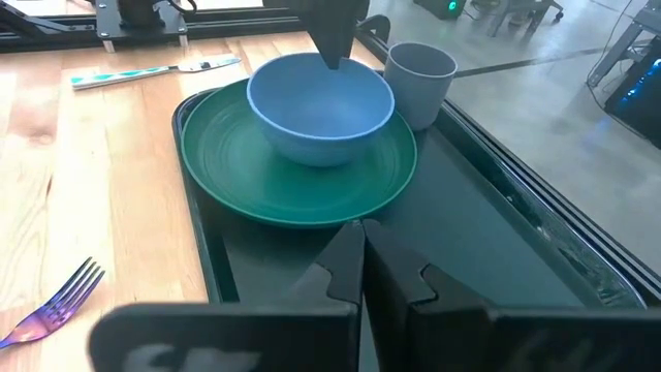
Which object lies further away from the lens, the point at (530, 281) or the point at (571, 81)?

the point at (571, 81)

what is distance of the point at (629, 301) to the camera
(Unit: mm) Roughly is fine.

294 mm

I'd like to know how much farther the point at (272, 56) is than the point at (423, 171) from where the camera is. (Unit: mm) Roughly is fine.

155 mm

Could you estimate how far the point at (211, 267) is from the camera? (Unit: mm) Roughly is fine.

275 mm

What's the length of the vector from the point at (571, 81) to the point at (272, 56)? (Unit: mm) Roughly is fine.

3218 mm

From this vantage point, how far off is the point at (91, 136)? (Unit: mm) Roughly is fine.

376 mm

distance the point at (211, 267) and the point at (91, 136)
(Unit: mm) Roughly is fine.

236 mm

